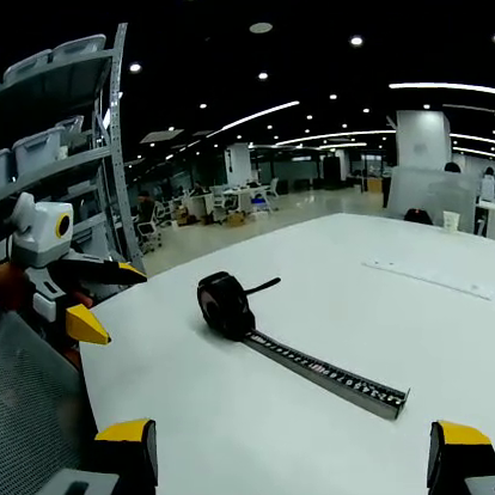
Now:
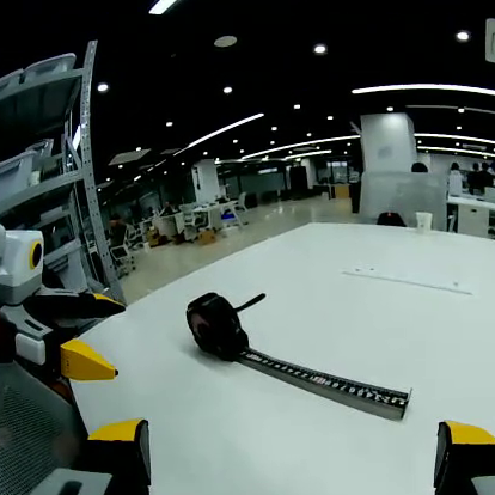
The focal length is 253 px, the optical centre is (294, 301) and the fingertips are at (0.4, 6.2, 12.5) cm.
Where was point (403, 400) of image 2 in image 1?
[400, 400]
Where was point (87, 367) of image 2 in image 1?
[86, 331]
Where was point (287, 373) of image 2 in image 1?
[288, 358]
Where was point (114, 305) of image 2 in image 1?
[137, 275]
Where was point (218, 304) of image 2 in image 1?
[227, 283]
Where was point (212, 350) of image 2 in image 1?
[219, 329]
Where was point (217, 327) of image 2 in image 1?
[224, 305]
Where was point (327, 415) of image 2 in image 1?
[323, 406]
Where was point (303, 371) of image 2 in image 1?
[303, 357]
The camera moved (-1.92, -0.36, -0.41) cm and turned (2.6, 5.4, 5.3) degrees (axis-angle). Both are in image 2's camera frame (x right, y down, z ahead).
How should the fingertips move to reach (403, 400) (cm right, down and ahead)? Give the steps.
In image 1: (400, 400)
Lens distortion: noticeable, but triangulation still works here
Without the rotation = (400, 400) rotated by (-2.6, -5.4, -5.3) degrees = (383, 401)
Disparity in x = 383 - 403 = -20 px
Pixels from centre = 383 - 294 = 89 px
Depth = (focal length × move right - pixels from centre × move ahead) / disparity = (253 × (-1.92) - 89 × (-0.41)) / (-20) = (-485.76 - (-36.49)) / (-20) = -449.27 / (-20) = 22.5 cm
Right of the camera ≈ 11.0 cm
Down from the camera ≈ 10.0 cm
Offset = (right, down, depth) - fingertips = (11.0, 10.0, 22.5) - (0.4, 6.2, 12.5) = (10.6, 3.8, 10.0) cm
Between the fingers? no
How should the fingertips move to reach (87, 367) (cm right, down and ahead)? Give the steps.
In image 1: (86, 331)
Lens distortion: noticeable, but triangulation still works here
Without the rotation = (86, 331) rotated by (-2.6, -5.4, -5.3) degrees = (45, 368)
Disparity in x = 45 - 87 = -42 px
Pixels from centre = 45 - 294 = -249 px
Depth = (focal length × move right - pixels from centre × move ahead) / disparity = (253 × (-1.92) - (-249) × (-0.41)) / (-42) = (-485.76 - 102.09) / (-42) = -587.85 / (-42) = 14.0 cm
Right of the camera ≈ -15.7 cm
Down from the camera ≈ 5.0 cm
Offset = (right, down, depth) - fingertips = (-15.7, 5.0, 14.0) - (0.4, 6.2, 12.5) = (-16.1, -1.2, 1.5) cm
Between the fingers? no
